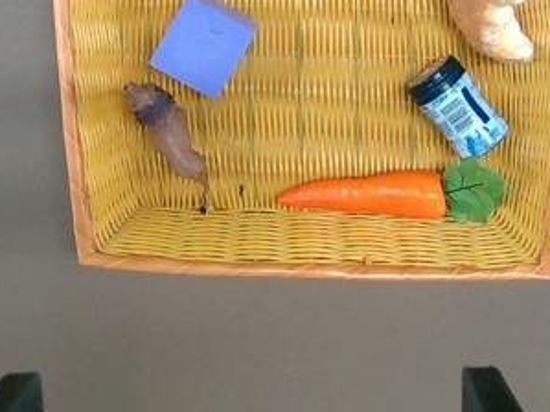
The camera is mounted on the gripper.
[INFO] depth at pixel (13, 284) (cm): 67.6
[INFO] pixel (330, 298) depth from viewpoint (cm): 66.2
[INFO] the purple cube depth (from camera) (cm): 53.7
